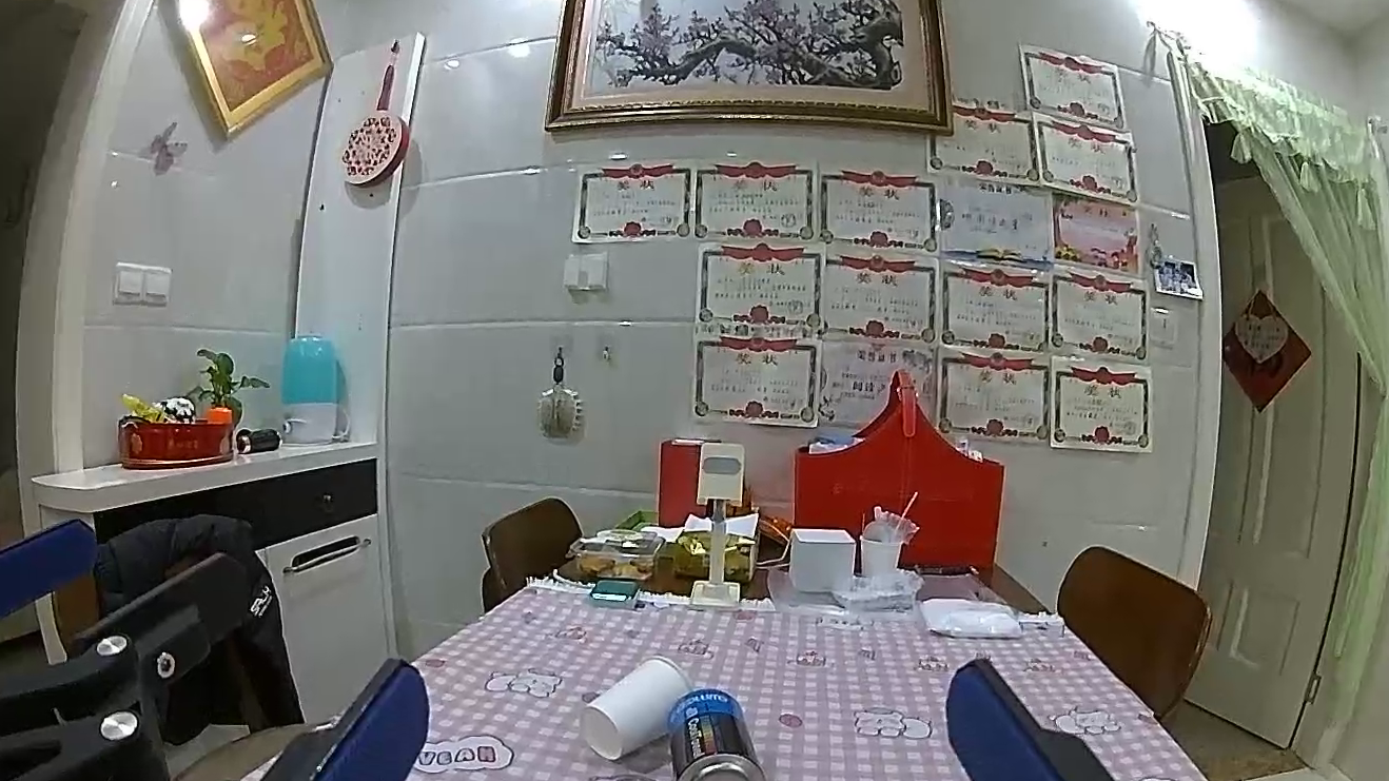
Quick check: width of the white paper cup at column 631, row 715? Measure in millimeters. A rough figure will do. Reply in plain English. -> The width of the white paper cup at column 631, row 715 is 58mm.
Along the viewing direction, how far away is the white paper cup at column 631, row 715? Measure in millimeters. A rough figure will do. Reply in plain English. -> Along the camera's viewing axis, the white paper cup at column 631, row 715 is 516mm out.
